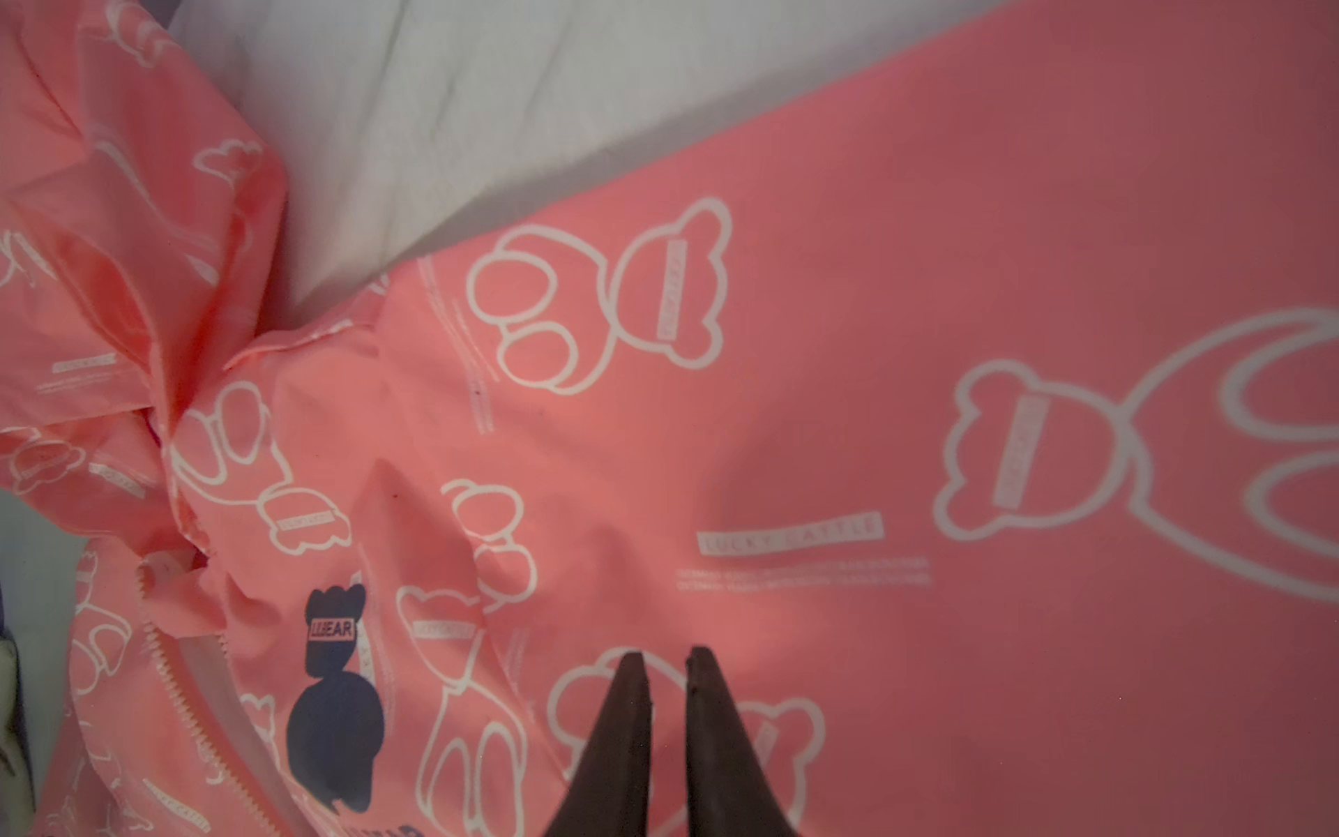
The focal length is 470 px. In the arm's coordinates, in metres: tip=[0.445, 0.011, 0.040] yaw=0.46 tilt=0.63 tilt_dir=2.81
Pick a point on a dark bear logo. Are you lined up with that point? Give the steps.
Dark bear logo: at (333, 695)
Spot straight below the gripper: (702, 636)
Offset right in the image ≈ -0.123 m
Offset up in the image ≈ -0.039 m
Image right, in the arm's axes = (cos(yaw), sin(yaw)) = (cos(0.46), sin(0.46)) = (0.896, 0.444)
Image up, in the arm's axes = (-sin(yaw), cos(yaw)) = (-0.444, 0.896)
Move = offset right × image right + offset up × image up = -0.123 × (0.896, 0.444) + (-0.039) × (-0.444, 0.896) = (-0.093, -0.090) m
New position = tip + move = (0.445, 0.011) + (-0.093, -0.090) = (0.352, -0.079) m
Distance to move = √((-0.093)² + (-0.090)²) = 0.129 m
Lined up (within 0.02 m)? 0.129 ≥ 0.02, so no
